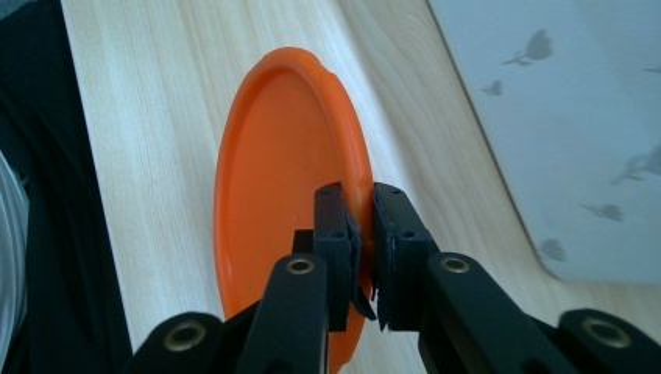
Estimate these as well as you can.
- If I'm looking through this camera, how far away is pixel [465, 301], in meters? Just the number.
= 0.06
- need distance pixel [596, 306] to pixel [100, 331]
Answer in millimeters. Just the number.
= 365
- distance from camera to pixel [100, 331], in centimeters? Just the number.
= 22
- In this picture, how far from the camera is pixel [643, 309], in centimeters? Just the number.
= 27
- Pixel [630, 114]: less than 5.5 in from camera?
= no
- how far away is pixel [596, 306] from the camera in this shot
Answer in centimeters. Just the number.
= 27
